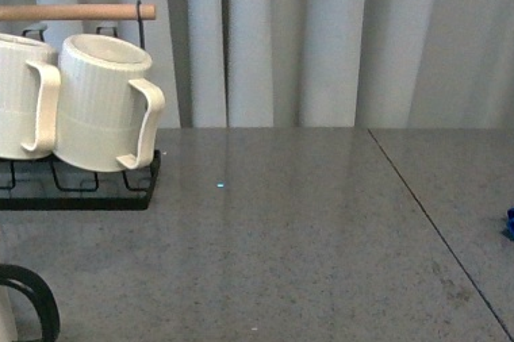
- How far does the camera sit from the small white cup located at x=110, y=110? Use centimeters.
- 44.7 cm from the camera.
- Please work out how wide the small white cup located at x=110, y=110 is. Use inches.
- roughly 3.4 in
